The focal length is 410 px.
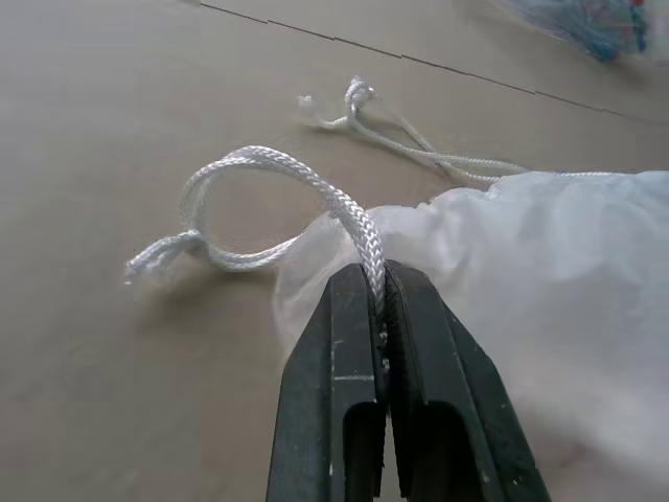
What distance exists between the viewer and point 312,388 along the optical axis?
2.42 inches

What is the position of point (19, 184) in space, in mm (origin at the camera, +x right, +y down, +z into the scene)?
(-83, -18, 108)

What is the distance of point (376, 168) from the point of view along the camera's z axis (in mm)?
174

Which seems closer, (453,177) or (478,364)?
(478,364)

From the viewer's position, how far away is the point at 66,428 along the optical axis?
3.41 inches

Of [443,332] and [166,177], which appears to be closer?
[443,332]

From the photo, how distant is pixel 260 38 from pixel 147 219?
11.2cm

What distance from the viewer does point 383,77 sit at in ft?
0.696

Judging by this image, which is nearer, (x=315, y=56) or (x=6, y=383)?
(x=6, y=383)

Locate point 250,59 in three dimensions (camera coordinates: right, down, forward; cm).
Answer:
(-3.6, -8.3, 17.5)

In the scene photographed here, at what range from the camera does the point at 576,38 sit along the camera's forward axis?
0.357 meters

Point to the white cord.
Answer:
[260, 167]

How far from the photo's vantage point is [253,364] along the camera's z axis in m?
0.111

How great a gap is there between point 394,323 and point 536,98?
278 millimetres

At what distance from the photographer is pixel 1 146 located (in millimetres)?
110

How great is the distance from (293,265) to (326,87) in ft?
0.330

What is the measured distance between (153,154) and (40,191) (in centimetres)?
3.3

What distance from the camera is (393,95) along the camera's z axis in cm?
20.8
